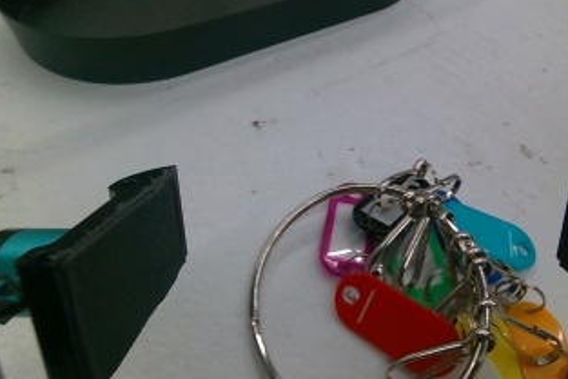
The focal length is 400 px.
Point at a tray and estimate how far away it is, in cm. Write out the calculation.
Position in the image: (124, 11)
Opposite edges: (2, 13), (365, 13)
Size in the image = 365 - 2 = 363 px
Real size ~ 22.6 cm
Distance = focal length * real size / size in the image = 400 * 22.6 / 363 = 24.9 cm
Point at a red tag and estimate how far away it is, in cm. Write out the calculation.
Position in the image: (403, 329)
Opposite edges: (337, 290), (434, 347)
Size in the image = sqrt((434 - 337)**2 + (347 - 290)**2) = 113 px
Real size ~ 3.9 cm
Distance = focal length * real size / size in the image = 400 * 3.9 / 113 = 13.8 cm
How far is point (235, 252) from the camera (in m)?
0.162
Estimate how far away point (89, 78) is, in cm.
21.6
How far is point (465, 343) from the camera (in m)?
0.127
